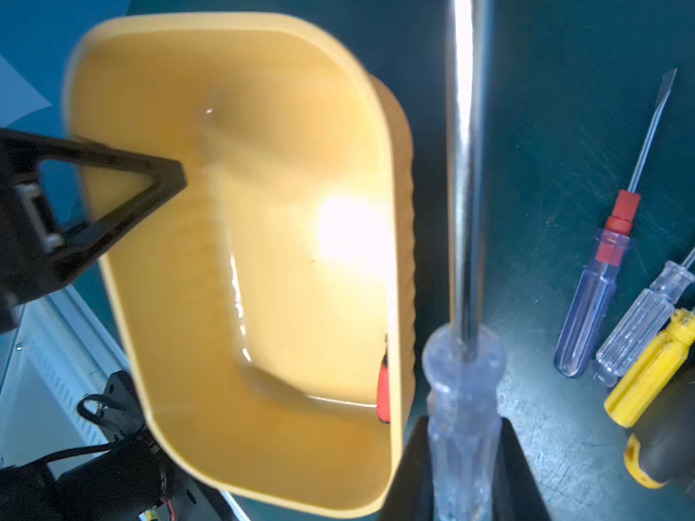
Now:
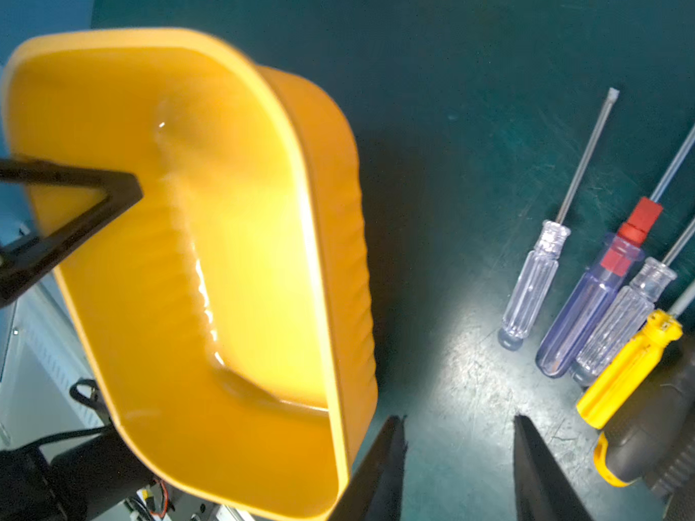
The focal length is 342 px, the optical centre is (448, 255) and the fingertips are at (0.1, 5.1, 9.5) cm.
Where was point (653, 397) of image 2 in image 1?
[682, 395]
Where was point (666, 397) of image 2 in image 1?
out of view
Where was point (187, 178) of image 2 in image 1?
[228, 169]
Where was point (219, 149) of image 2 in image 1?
[265, 140]
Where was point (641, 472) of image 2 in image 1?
[674, 472]
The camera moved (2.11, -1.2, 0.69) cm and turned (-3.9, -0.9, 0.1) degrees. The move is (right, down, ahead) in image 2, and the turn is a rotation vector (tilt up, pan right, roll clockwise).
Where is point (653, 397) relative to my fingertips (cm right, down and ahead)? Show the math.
In image 1: (682, 395)
Lens distortion: small
With the camera's turn undone = (682, 395) rotated by (3.9, 0.9, -0.1) degrees = (684, 369)
Shift in x = 684 − 653 = 31 px
Pixels from centre = 684 − 448 = 236 px
Depth = (focal length × move right − pixels from centre × move ahead) / shift = (342 × 2.11 − 236 × 0.69) / 31 = (721.62 − 162.84) / 31 = 558.78 / 31 = 18.0 cm
Right of the camera ≈ 10.8 cm
Down from the camera ≈ 7.0 cm
From the fingertips = (right, down, depth) − fingertips = (10.8, 7.0, 18.0) − (0.1, 5.1, 9.5) = (10.7, 1.9, 8.5) cm
Between the fingers? no
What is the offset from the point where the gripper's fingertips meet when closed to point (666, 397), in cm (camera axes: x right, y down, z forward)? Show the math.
In image 1: out of view, so can't triangulate
Estimated depth ≈ 16.8 cm
Right of the camera ≈ 10.7 cm
Down from the camera ≈ 6.6 cm
From the fingertips = (right, down, depth) − fingertips = (10.7, 6.6, 16.8) − (0.1, 5.1, 9.5) = (10.6, 1.5, 7.3) cm
Between the fingers? no
